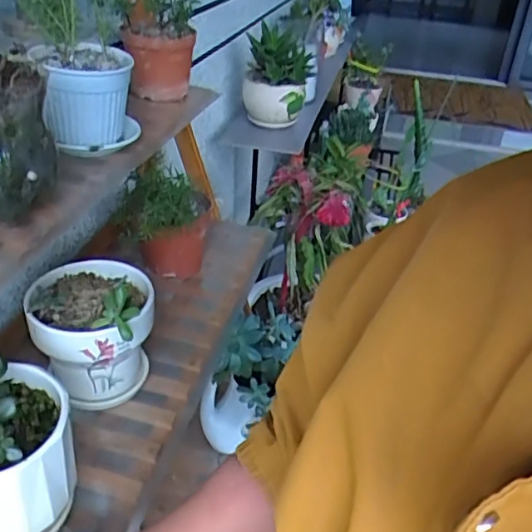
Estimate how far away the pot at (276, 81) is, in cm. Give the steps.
Edges: (277, 25), (267, 128)
Physical span ≈ 23.5 cm
Span in pixels = √((277 - 267)² + (128 - 25)²) = 103 px
Focal length ≈ 570 px
Depth = focal length × physical span / span in pixels = 570 × 23.5 / 103 = 130.0 cm
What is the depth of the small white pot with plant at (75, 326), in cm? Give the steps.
Edges: (93, 259), (92, 411)
Physical span ≈ 16.3 cm
Span in pixels = √((93 - 92)² + (411 - 259)²) = 152 px
Depth = focal length × physical span / span in pixels = 570 × 16.3 / 152 = 61.1 cm
